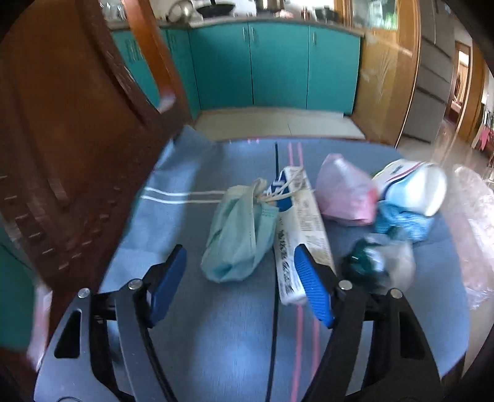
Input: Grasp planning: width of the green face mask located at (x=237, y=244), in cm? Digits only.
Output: 5.0
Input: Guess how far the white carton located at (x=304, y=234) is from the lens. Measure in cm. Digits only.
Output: 13.8
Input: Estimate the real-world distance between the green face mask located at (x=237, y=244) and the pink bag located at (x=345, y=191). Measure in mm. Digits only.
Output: 99
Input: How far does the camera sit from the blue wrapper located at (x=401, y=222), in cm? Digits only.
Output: 13.7
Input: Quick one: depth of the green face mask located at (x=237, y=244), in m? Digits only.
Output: 0.131
